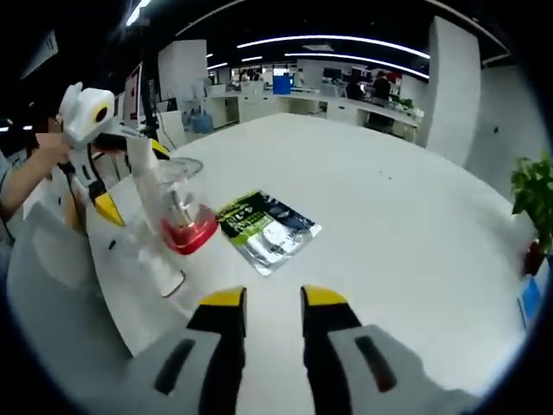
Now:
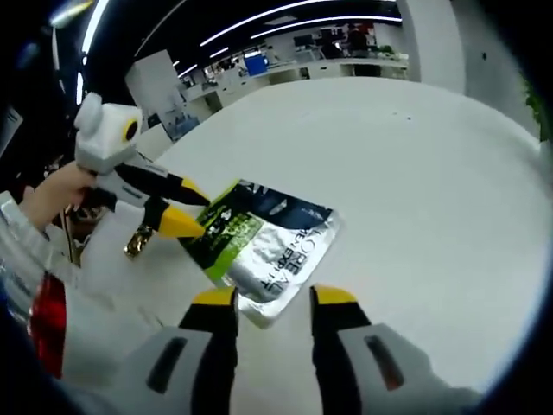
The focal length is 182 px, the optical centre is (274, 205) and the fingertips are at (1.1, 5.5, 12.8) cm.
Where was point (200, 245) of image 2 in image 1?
[227, 224]
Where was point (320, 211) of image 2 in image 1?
[307, 222]
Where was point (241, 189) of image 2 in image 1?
[259, 197]
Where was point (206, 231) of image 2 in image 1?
[232, 216]
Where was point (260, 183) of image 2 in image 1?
[273, 197]
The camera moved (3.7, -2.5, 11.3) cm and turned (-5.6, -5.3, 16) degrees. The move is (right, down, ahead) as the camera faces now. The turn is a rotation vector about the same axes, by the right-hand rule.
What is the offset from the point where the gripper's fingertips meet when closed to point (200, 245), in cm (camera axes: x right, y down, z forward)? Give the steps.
Match in image 1: (227, 224)
Lens distortion: too large to triangulate
Estimated depth ~ 18.2 cm
Right of the camera ~ -8.1 cm
Down from the camera ~ 4.4 cm
Offset = (right, down, depth) - fingertips = (-8.1, 4.4, 18.2) - (1.1, 5.5, 12.8) = (-9.2, -1.1, 5.4) cm
Between the fingers? no
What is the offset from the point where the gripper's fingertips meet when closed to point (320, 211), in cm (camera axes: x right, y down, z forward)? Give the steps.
Match in image 1: (307, 222)
Lens distortion: small
Without the rotation = (307, 222) rotated by (5.6, 5.3, -16) degrees = (325, 192)
Shift in y = 192 - 211 = -19 px
Pixels from centre = 192 - 205 = -13 px
Depth = (focal length * move down - pixels from centre * move ahead) / shift = (182 * (-2.5) - (-13) * 11.3) / (-19) = (-455 - (-146.9)) / (-19) = -308.1 / (-19) = 16.2 cm
Right of the camera = (x - centre x) * depth / focal length = (320 - 274) * 16.2 / 182 = 4.1 cm
Down from the camera = (y - centre y) * depth / focal length = (211 - 205) * 16.2 / 182 = 0.5 cm
Offset = (right, down, depth) - fingertips = (4.1, 0.5, 16.2) - (1.1, 5.5, 12.8) = (3.0, -5.0, 3.4) cm
Between the fingers? no
